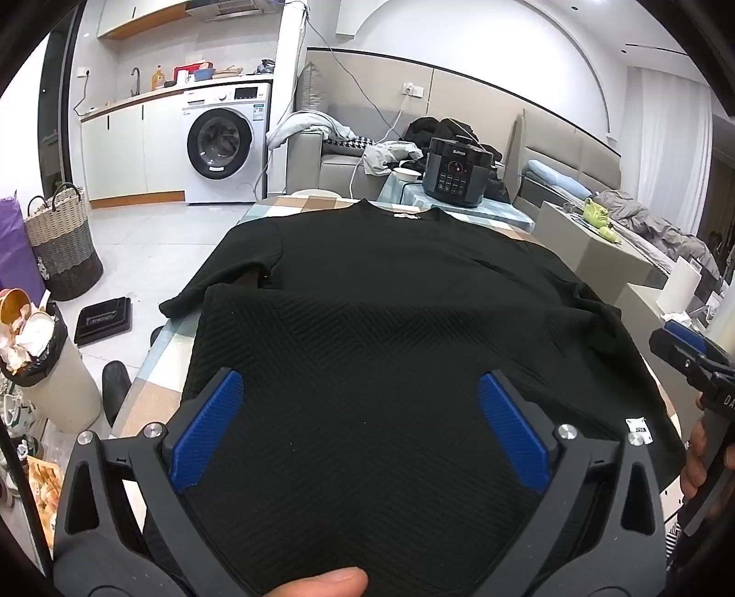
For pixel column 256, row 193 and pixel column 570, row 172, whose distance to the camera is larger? Pixel column 570, row 172.
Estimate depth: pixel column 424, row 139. 1.99 meters.
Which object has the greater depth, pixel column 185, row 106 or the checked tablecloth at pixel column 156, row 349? Pixel column 185, row 106.
